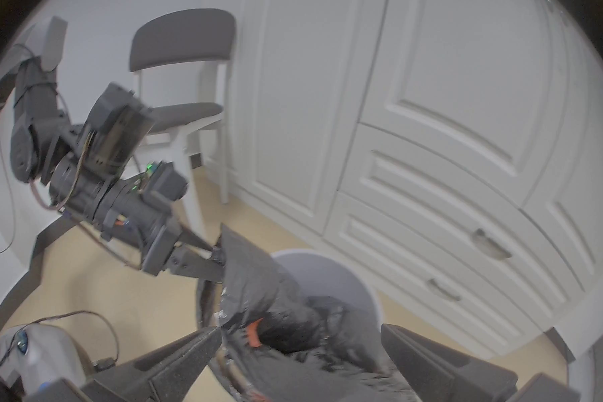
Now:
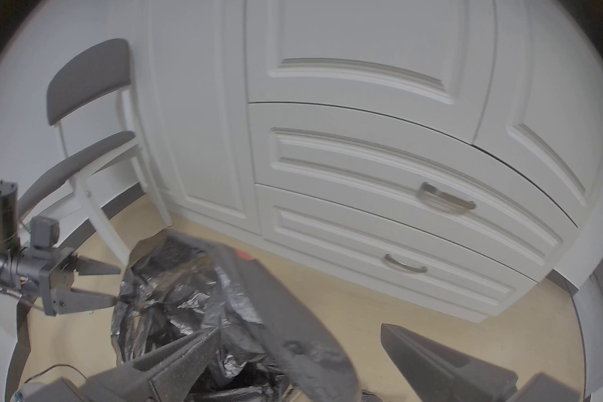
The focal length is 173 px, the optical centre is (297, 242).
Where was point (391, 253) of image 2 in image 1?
[436, 278]
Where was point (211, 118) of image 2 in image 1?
[314, 121]
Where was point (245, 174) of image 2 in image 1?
[330, 180]
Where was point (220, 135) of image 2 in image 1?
[319, 139]
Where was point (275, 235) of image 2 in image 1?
[337, 239]
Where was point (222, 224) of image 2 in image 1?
[283, 217]
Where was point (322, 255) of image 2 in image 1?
[375, 267]
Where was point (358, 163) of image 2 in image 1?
[435, 200]
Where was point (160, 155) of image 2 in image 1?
[240, 137]
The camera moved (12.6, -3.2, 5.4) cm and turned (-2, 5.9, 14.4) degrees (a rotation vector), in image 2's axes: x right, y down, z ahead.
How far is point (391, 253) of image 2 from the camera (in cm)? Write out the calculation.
Same point in image 1: (436, 278)
Lens distortion: too large to triangulate
Estimated depth ≈ 37.2 cm
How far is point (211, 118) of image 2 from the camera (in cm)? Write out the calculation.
Same point in image 1: (314, 121)
Lens distortion: too large to triangulate
Estimated depth ≈ 32.4 cm
